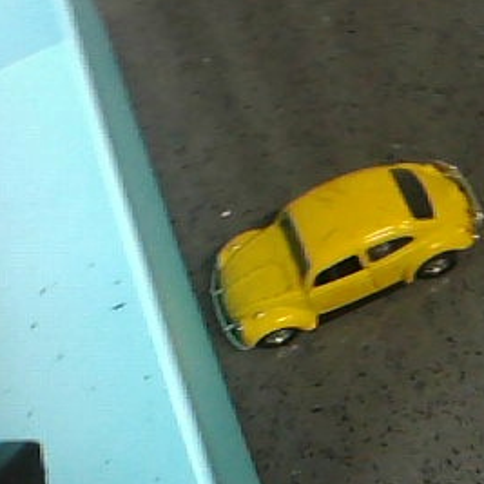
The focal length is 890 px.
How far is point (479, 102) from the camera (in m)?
0.387
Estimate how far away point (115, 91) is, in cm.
38.8
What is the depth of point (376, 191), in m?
0.338
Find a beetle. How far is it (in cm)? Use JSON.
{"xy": [348, 252], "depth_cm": 33.0}
